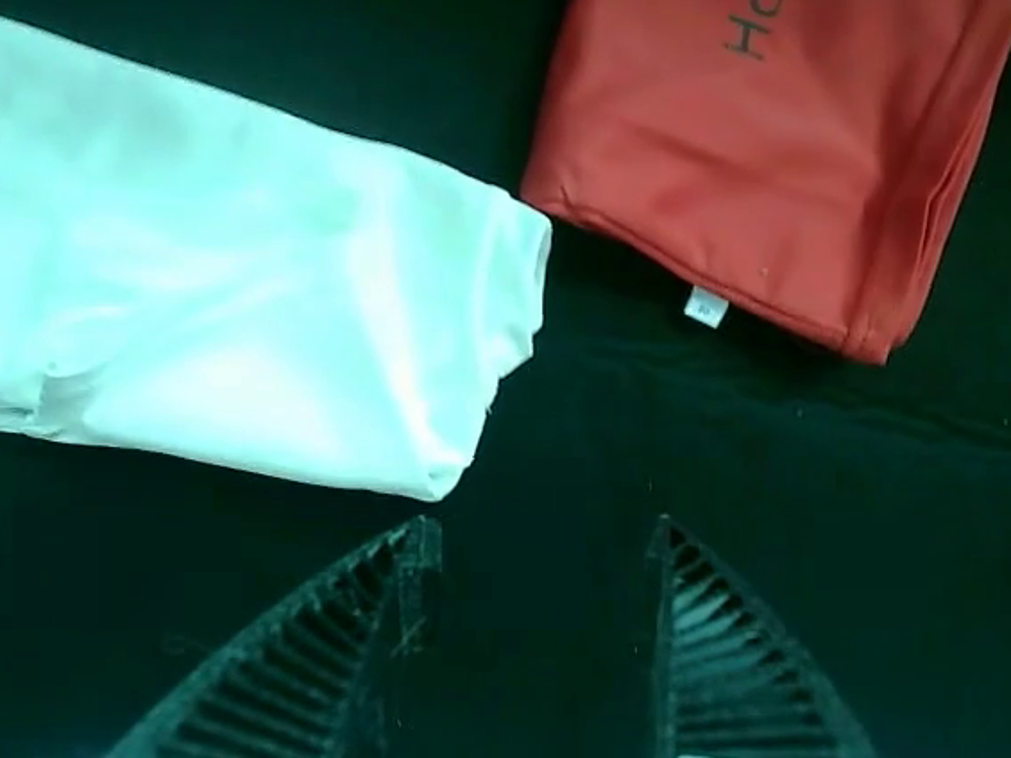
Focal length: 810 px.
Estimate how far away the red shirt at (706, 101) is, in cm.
30.8
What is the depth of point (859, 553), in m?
0.326
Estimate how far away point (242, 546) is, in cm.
29.3
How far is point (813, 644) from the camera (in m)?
0.321
